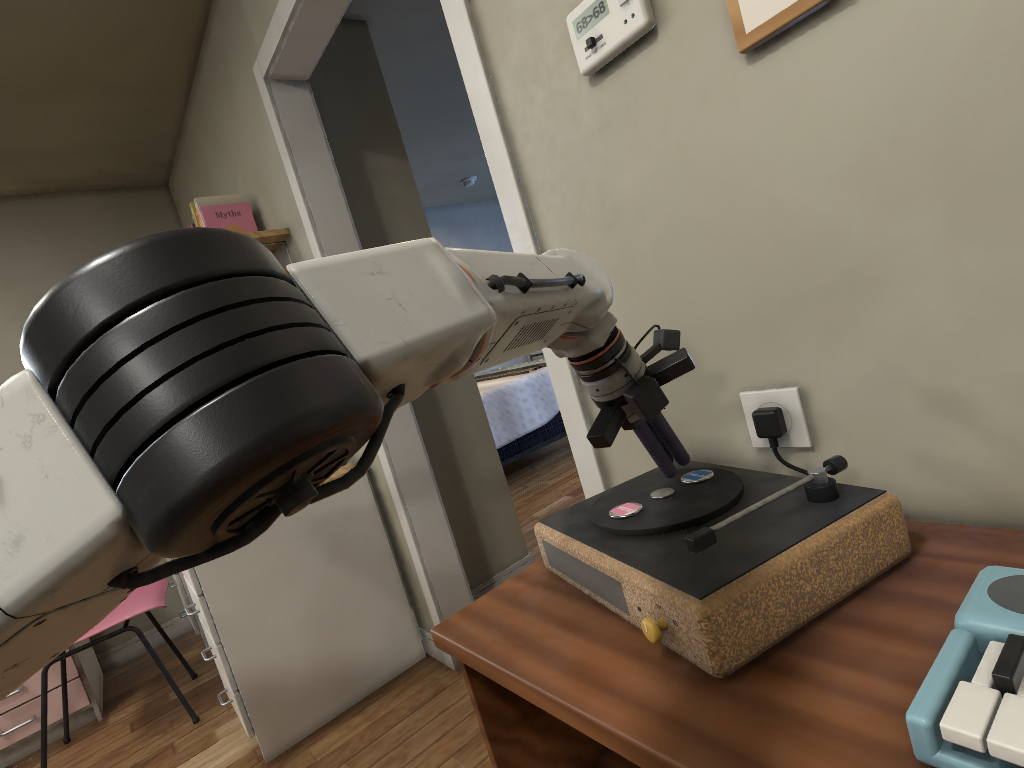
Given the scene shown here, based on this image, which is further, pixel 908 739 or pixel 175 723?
pixel 175 723

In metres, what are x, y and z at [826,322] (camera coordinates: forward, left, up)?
(0.688, -0.387, 0.076)

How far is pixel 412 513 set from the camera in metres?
1.886

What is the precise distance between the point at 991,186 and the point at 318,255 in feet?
5.536

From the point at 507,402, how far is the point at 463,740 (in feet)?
8.469

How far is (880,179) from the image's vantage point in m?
0.604

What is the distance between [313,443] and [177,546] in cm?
6.0

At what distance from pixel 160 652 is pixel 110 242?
2194mm

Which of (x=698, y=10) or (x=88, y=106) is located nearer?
(x=698, y=10)

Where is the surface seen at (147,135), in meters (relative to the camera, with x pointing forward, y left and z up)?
(2.644, 1.723, 1.175)

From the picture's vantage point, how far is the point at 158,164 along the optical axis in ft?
9.707

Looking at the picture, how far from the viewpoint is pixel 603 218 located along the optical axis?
90.5 cm

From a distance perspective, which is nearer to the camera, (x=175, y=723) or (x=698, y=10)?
(x=698, y=10)

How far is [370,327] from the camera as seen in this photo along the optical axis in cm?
25.3

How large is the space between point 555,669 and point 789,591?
24.5 cm

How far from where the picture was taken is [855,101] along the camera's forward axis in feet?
1.973

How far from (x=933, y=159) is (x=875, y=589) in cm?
43.7

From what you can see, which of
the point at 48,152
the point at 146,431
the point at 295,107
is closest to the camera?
the point at 146,431

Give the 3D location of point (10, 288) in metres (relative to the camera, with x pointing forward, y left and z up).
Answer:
(2.782, 2.494, 0.475)

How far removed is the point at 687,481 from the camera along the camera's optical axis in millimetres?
744

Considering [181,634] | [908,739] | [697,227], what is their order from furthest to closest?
[181,634]
[697,227]
[908,739]

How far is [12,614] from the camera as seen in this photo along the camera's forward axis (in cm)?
19.1

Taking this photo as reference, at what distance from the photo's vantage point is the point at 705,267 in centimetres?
79.2
